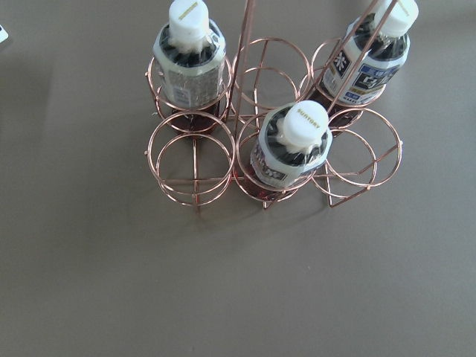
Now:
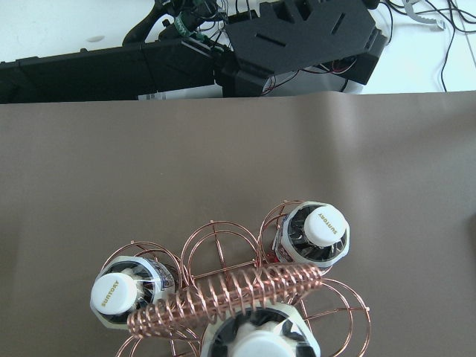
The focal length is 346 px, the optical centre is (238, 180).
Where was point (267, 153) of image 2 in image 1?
[305, 22]
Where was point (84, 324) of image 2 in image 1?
[124, 151]
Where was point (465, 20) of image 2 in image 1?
out of view
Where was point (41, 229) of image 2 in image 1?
[83, 64]
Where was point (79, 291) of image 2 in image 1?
[120, 122]
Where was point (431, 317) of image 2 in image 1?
[445, 176]
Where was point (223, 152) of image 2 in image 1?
[263, 15]
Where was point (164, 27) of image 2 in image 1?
out of view
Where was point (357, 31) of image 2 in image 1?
out of view
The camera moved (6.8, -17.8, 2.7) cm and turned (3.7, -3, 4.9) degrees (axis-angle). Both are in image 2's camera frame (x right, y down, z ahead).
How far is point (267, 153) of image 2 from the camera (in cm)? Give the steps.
Same point in image 1: (305, 22)
Lens distortion: small
With the camera's turn undone = (305, 22) rotated by (-3.7, 3, -4.9) degrees = (309, 41)
Parallax in y = 41 - 153 = -112 px
Pixels from centre = 41 - 180 = -139 px
Depth = (focal length * move down - pixels from centre * move ahead) / parallax = (346 * (-17.8) - (-139) * 2.7) / (-112) = (-6158.8 - (-375.3)) / (-112) = -5783.5 / (-112) = 51.6 cm
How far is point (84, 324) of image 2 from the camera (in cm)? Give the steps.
Same point in image 1: (124, 151)
Lens distortion: small
With the camera's turn undone = (124, 151) rotated by (-3.7, 3, -4.9) degrees = (143, 183)
Parallax in y = 183 - 324 = -141 px
Pixels from centre = 183 - 180 = 3 px
Depth = (focal length * move down - pixels from centre * move ahead) / parallax = (346 * (-17.8) - 3 * 2.7) / (-141) = (-6158.8 - 8.1) / (-141) = -6166.9 / (-141) = 43.7 cm
